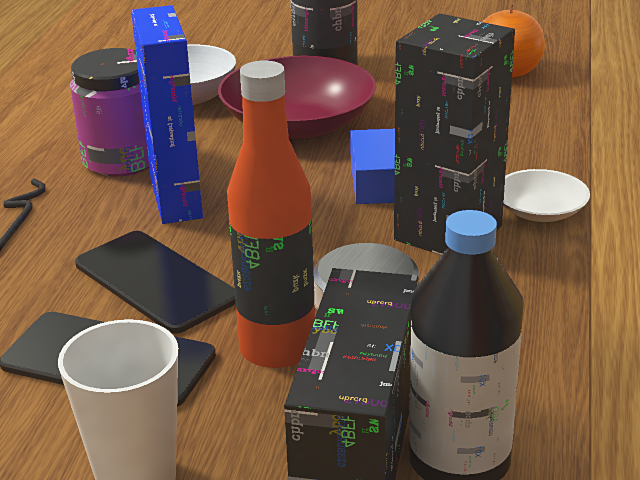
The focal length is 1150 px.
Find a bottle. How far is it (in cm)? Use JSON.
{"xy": [464, 358], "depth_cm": 69.8}
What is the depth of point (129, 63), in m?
1.108
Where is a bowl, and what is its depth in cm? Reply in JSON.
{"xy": [311, 94], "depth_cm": 127.2}
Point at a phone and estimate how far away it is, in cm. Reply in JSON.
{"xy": [157, 281], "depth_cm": 96.3}
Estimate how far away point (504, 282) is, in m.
0.698
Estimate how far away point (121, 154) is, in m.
1.121
